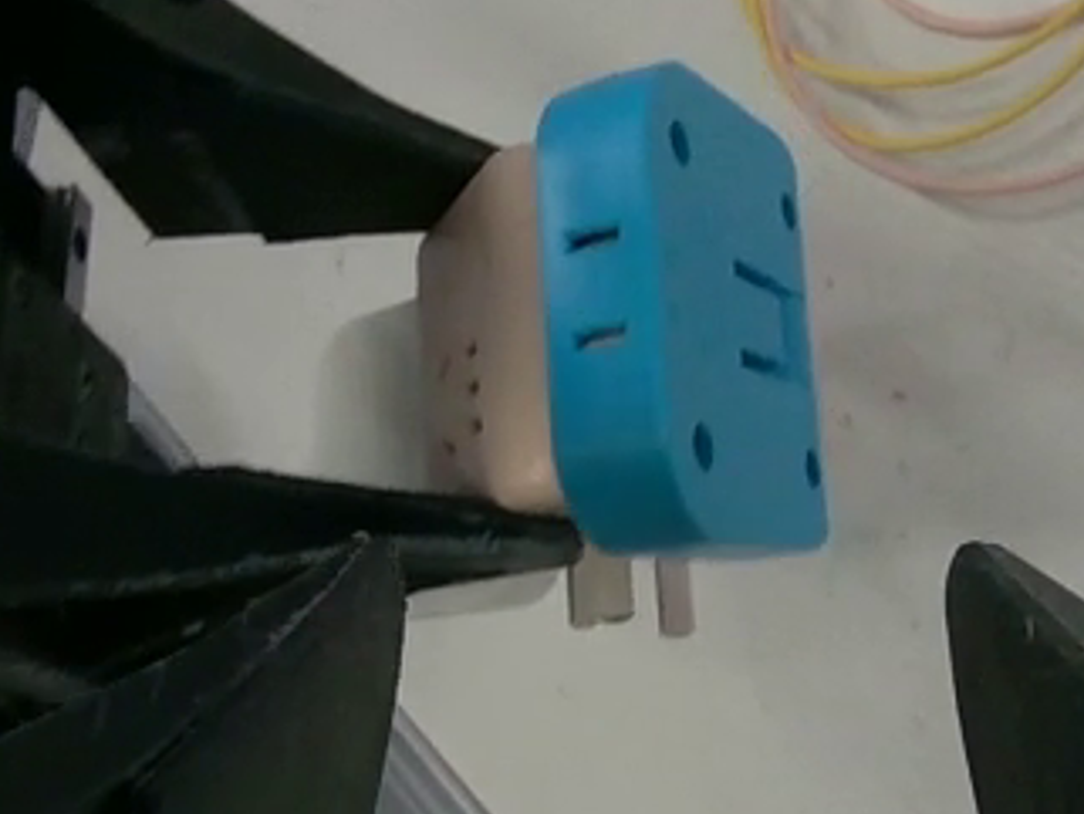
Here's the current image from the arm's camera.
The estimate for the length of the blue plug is 0.060 m.
